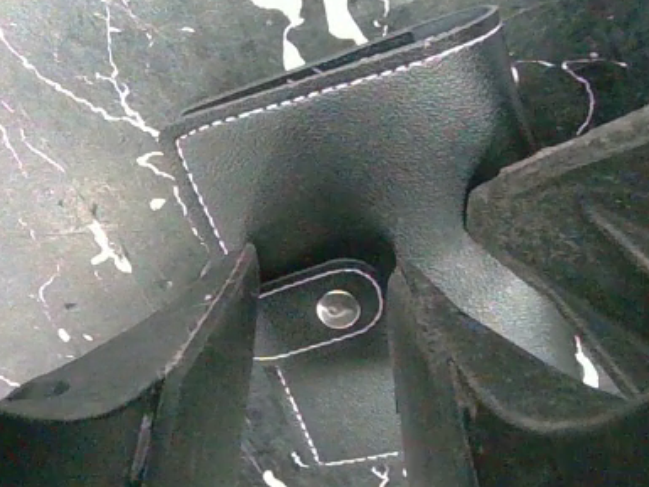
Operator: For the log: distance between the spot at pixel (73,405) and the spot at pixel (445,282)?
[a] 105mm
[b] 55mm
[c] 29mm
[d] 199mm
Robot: a
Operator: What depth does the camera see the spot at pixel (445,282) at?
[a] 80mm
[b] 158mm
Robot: b
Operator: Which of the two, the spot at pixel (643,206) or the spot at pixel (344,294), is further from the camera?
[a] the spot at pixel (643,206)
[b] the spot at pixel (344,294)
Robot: b
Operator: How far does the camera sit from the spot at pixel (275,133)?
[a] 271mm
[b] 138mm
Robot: b
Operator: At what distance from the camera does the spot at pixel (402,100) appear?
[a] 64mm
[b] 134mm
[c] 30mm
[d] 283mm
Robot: b
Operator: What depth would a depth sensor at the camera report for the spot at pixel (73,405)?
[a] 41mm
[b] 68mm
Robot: b
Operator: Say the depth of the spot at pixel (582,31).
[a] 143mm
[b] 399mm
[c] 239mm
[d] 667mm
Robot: a
